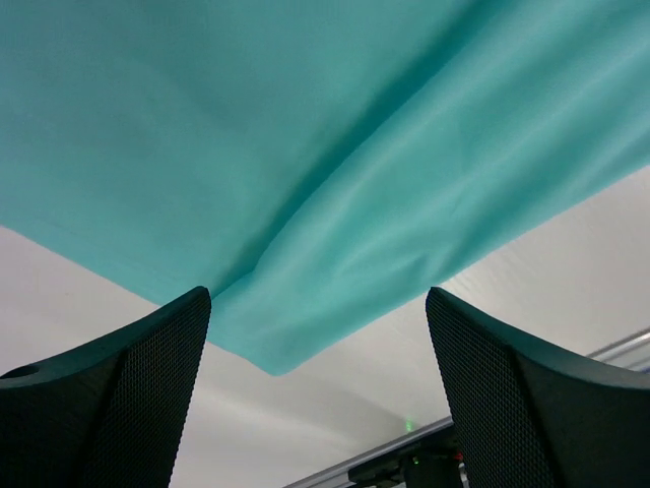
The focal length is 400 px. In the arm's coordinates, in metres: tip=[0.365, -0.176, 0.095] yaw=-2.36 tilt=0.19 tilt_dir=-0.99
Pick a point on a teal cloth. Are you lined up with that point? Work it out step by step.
Teal cloth: at (310, 160)
Going straight down, the gripper lands at: (312, 184)
Offset right in the picture ≈ -0.001 m
Offset up in the picture ≈ 0.015 m
Picture right, in the arm's axes = (cos(yaw), sin(yaw)) = (cos(-2.36), sin(-2.36)) = (-0.710, -0.704)
Picture up, in the arm's axes = (-sin(yaw), cos(yaw)) = (0.704, -0.710)
Move = offset right × picture right + offset up × picture up = -0.001 × (-0.710, -0.704) + 0.015 × (0.704, -0.710) = (0.011, -0.010) m
Goal = tip + move = (0.365, -0.176) + (0.011, -0.010) = (0.376, -0.186) m
Length of the move = √(0.011² + (-0.010)²) = 0.015 m
Lined up (within 0.02 m)? 0.015 < 0.02, so yes
